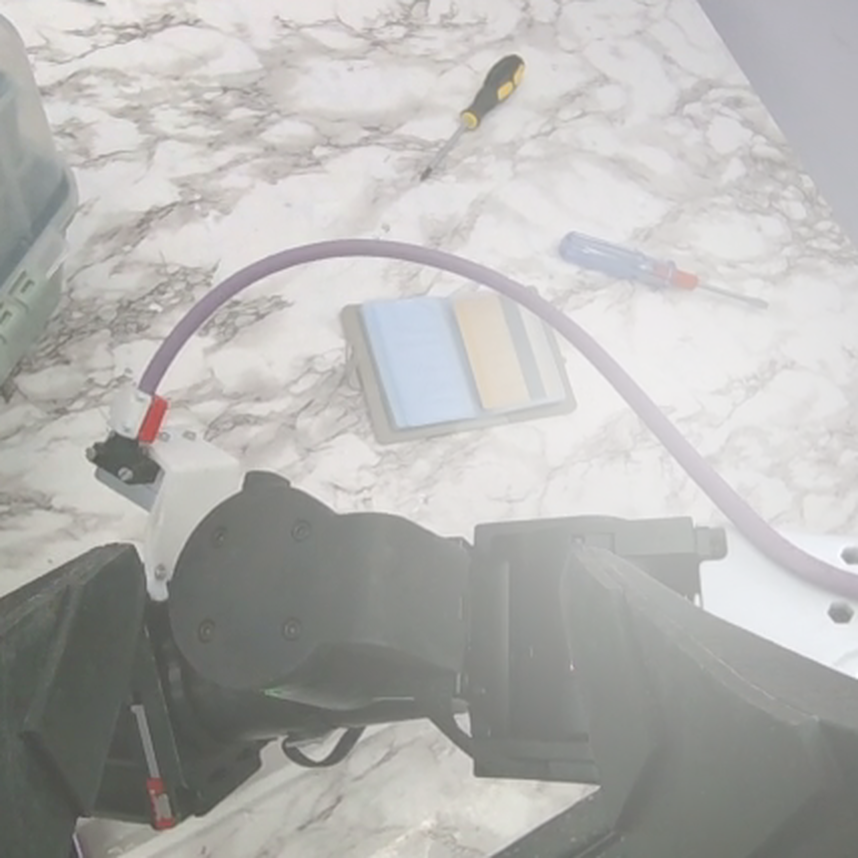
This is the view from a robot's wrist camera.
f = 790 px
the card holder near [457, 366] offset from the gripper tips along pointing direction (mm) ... 332
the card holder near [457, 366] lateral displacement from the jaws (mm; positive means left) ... -57
